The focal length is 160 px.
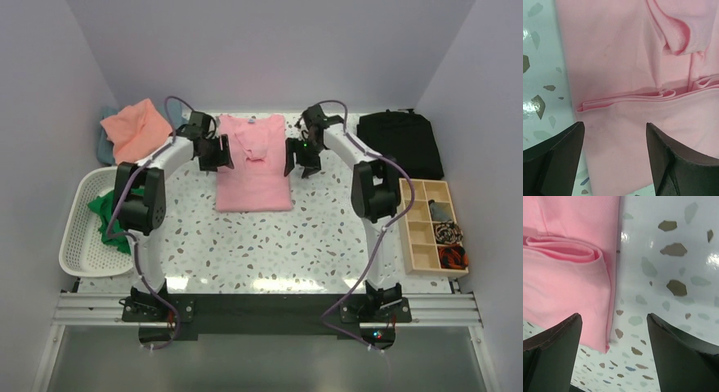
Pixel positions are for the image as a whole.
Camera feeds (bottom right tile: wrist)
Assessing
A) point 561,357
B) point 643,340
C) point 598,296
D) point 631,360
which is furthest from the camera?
point 631,360

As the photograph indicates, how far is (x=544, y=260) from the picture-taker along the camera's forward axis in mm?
169

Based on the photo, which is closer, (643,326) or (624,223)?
(624,223)

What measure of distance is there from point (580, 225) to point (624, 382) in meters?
0.294

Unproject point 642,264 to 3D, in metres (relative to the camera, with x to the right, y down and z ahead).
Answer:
(0.021, -0.028, 0.154)

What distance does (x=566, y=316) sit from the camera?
21.7 centimetres

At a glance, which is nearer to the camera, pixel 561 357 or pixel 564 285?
pixel 561 357

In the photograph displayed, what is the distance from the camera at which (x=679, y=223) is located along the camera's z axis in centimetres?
12.4

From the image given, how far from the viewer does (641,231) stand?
0.447 ft

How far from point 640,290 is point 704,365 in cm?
12.1

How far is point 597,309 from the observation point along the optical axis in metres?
0.196

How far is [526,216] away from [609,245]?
0.098 m

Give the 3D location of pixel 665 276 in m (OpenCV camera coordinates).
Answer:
(0.042, -0.017, 0.153)

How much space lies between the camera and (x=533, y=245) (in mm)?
162

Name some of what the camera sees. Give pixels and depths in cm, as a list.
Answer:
- shirt (542, 278): 19.2 cm

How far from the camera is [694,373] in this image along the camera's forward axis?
0.205 feet

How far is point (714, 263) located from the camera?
132 mm
